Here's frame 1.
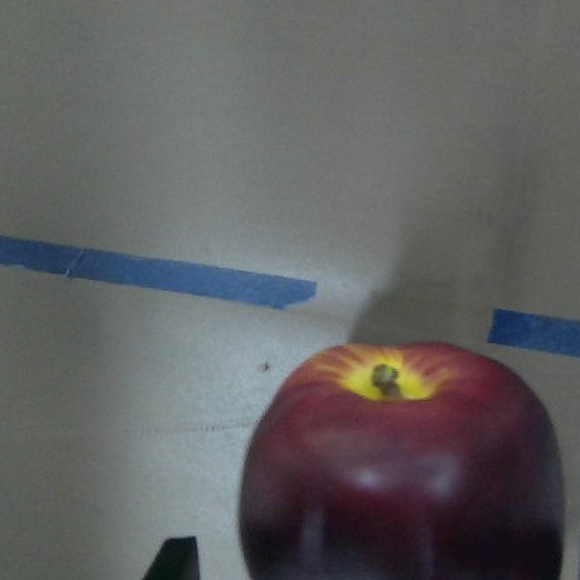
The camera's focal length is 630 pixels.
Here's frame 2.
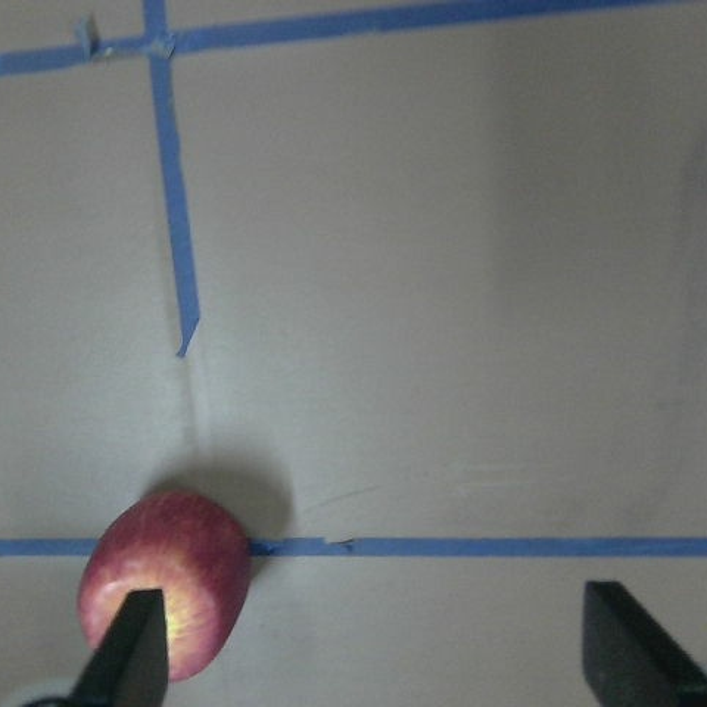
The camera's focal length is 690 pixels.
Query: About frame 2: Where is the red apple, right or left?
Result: Left.
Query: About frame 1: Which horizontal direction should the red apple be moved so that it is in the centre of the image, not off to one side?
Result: Left.
